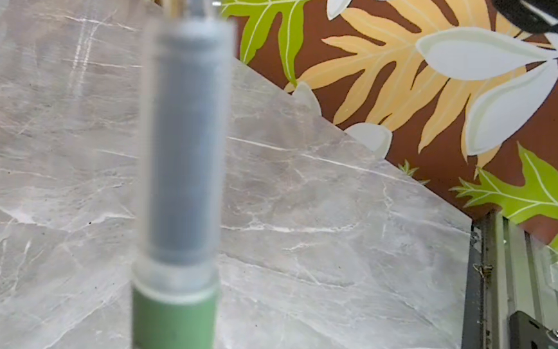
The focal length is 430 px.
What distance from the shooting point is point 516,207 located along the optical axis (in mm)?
692

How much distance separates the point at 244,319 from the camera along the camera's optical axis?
32.8 centimetres

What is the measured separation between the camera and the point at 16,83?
0.375 meters

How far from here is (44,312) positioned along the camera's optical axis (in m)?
0.241

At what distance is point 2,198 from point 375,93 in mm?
544

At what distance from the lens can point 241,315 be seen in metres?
0.329

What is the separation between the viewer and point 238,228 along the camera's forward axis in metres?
0.398

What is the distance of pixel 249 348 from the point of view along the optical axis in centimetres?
31.2

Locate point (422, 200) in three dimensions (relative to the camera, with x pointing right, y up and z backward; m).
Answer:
(0.169, -0.032, -0.622)

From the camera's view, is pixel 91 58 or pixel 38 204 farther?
pixel 91 58

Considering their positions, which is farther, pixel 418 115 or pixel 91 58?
pixel 418 115

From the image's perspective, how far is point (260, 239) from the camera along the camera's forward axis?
15.89 inches

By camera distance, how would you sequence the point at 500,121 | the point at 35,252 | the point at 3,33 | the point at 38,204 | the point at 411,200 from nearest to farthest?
the point at 35,252 → the point at 38,204 → the point at 3,33 → the point at 411,200 → the point at 500,121

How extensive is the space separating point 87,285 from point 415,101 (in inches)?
21.13

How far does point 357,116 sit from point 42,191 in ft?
1.669

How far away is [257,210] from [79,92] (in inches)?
8.50

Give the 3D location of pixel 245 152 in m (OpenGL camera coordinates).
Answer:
(-0.042, 0.024, -0.499)

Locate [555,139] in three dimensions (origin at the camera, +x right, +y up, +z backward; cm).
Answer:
(31.9, 3.9, -64.7)

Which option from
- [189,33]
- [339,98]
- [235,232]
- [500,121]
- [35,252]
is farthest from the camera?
[339,98]

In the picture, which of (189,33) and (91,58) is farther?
(91,58)

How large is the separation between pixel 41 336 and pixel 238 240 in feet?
0.623

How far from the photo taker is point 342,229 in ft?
1.586

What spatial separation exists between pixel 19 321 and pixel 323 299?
248 mm
